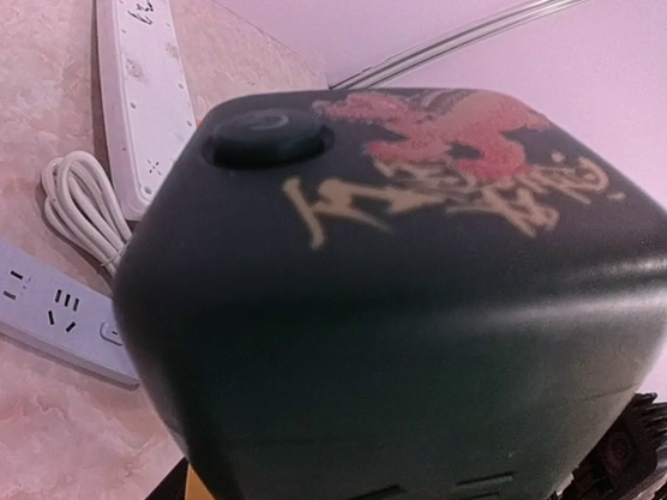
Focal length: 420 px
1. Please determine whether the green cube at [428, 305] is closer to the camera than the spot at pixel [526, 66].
yep
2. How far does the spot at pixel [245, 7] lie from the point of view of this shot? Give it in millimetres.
555
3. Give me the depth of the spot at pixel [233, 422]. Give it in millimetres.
38
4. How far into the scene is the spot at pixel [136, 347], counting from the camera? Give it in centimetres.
3.6
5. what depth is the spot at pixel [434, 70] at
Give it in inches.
31.7
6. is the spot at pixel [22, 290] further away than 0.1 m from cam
yep
